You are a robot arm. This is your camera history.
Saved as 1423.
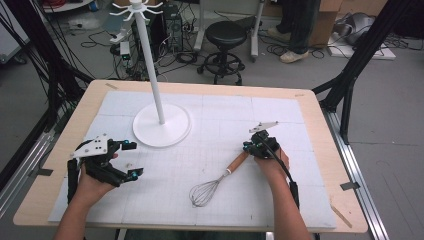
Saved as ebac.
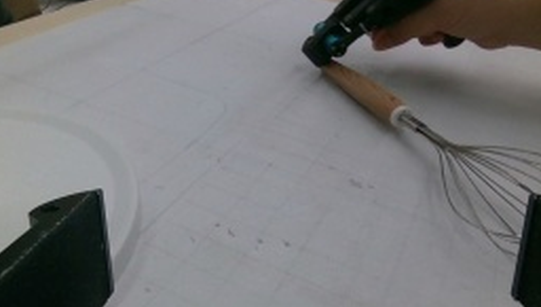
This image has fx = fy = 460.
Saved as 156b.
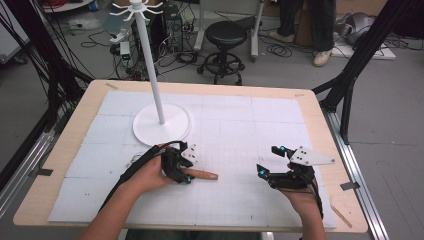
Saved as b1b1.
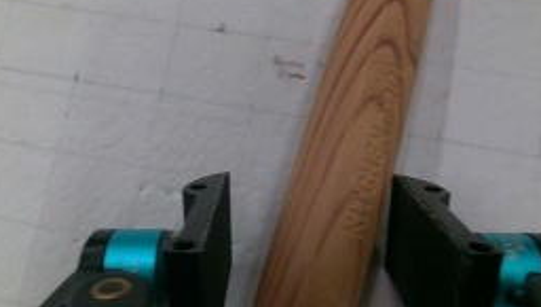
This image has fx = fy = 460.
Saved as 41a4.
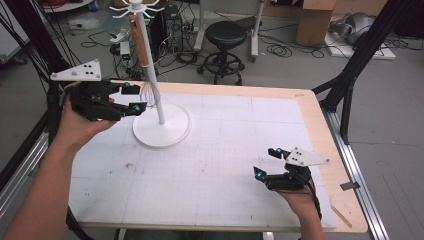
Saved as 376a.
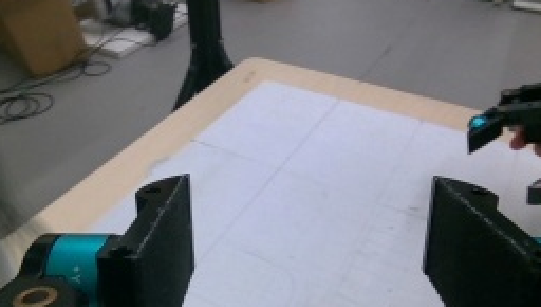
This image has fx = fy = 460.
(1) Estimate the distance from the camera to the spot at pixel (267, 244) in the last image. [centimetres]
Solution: approximately 46.5 centimeters
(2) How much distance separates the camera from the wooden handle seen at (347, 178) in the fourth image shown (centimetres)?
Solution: approximately 9.4 centimeters
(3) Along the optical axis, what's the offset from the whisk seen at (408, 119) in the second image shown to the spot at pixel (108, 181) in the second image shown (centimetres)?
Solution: approximately -8.9 centimeters
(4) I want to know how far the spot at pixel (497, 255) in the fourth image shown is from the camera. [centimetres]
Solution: approximately 6.3 centimeters
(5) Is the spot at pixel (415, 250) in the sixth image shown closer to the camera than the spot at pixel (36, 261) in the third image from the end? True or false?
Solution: false
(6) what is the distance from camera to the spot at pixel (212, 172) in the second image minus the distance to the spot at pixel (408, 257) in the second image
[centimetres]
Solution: approximately 4.8 centimeters
